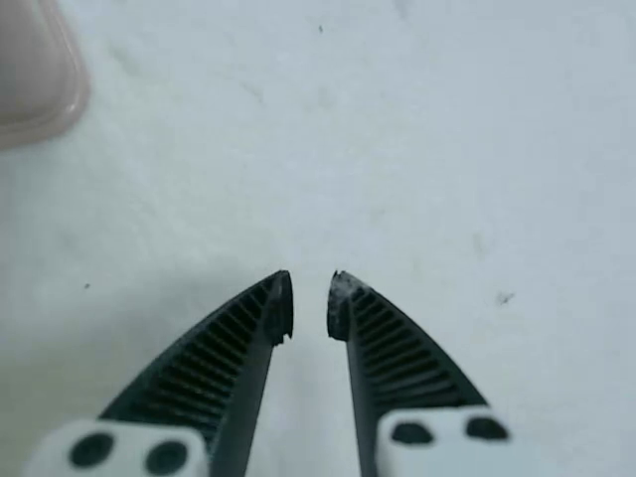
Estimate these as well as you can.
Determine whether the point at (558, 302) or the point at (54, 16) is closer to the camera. the point at (54, 16)
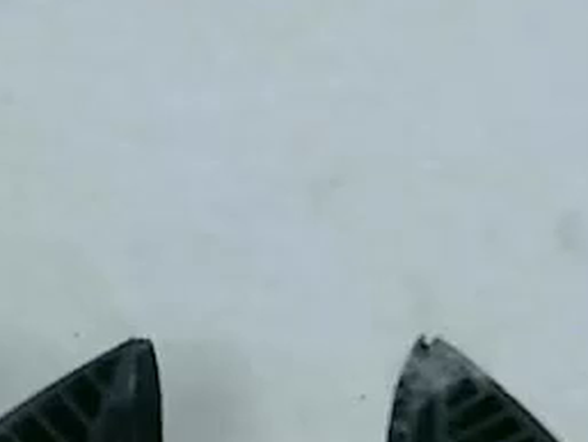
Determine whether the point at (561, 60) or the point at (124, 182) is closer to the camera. the point at (124, 182)
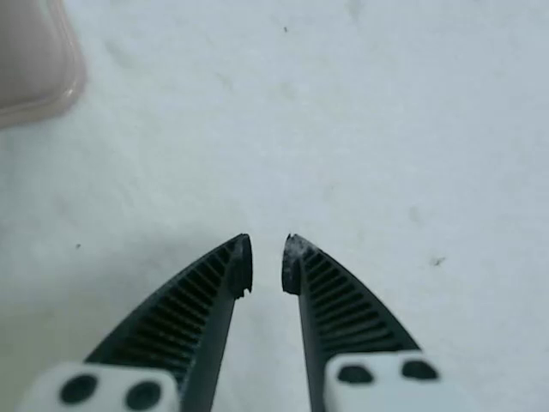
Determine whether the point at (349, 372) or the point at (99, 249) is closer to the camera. the point at (349, 372)
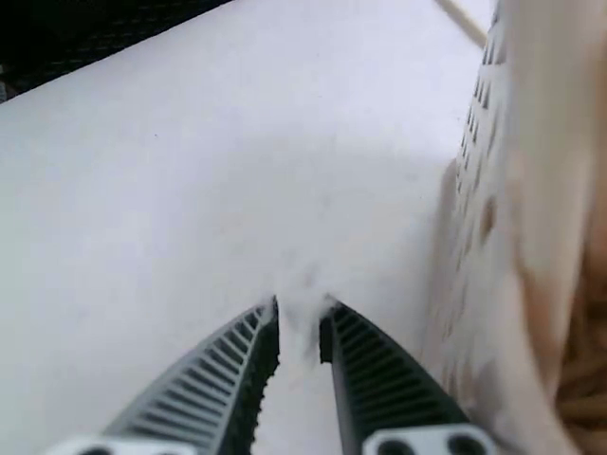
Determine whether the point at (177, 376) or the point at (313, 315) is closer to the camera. the point at (177, 376)
